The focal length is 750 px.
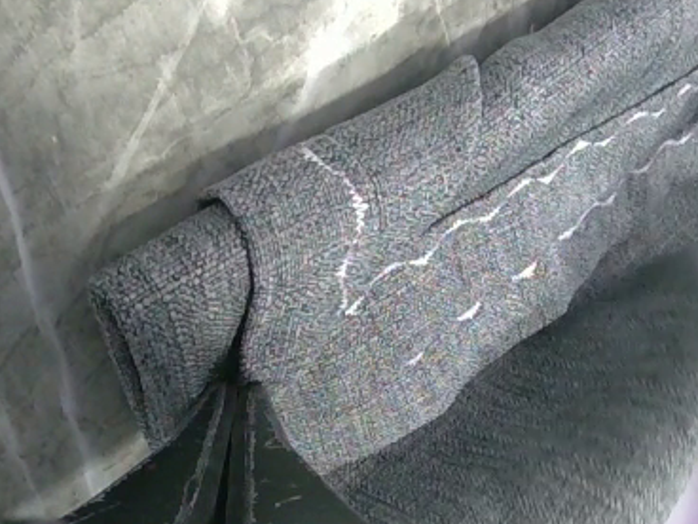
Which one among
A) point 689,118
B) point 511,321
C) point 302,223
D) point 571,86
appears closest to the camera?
point 302,223

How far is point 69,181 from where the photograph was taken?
0.11 metres

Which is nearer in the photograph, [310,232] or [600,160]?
[310,232]

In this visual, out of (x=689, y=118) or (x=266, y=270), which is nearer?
(x=266, y=270)

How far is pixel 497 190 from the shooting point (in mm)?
182

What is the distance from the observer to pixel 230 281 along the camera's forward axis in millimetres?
125

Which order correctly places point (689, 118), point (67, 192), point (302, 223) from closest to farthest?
point (67, 192) < point (302, 223) < point (689, 118)

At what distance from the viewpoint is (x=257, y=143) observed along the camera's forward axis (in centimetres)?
13.8

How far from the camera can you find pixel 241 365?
0.443 feet

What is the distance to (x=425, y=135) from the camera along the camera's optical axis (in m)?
0.15

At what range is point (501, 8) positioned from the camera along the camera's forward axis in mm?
177

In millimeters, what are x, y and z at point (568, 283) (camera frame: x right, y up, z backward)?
(62, -7, -221)

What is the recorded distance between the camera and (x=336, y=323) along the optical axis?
0.15 metres

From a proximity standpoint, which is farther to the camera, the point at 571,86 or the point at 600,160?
the point at 600,160

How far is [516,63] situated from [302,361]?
0.08m

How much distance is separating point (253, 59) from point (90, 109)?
0.105 ft

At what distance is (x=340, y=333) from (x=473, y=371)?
57 millimetres

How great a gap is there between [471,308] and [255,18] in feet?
0.31

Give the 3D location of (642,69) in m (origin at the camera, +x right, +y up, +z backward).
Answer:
(0.072, 0.048, -0.196)

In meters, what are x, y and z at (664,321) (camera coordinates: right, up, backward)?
(0.089, -0.017, -0.219)

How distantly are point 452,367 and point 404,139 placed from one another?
6.8cm

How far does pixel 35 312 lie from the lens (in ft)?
0.38

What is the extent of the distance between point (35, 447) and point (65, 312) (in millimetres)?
27
